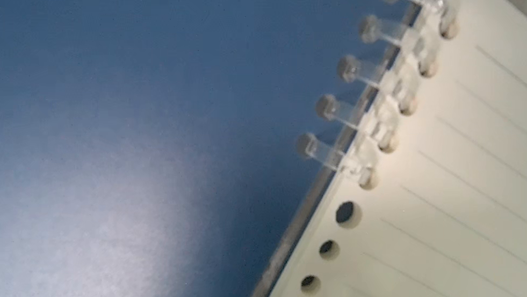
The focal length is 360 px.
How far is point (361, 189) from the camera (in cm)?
9.6
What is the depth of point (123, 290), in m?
0.092
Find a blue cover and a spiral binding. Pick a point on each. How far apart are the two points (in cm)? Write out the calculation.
Blue cover: at (60, 42), depth ~ 7.8 cm
Spiral binding: at (394, 78), depth ~ 9.2 cm
Offset in the image plane ~ 7.6 cm
Depth offset = 9.2 - 7.8 = 1.4 cm
Distance = sqrt(offset in the image plane**2 + depth offset**2) = sqrt(7.6**2 + 1.4**2) = 7.7 cm
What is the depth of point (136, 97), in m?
0.083
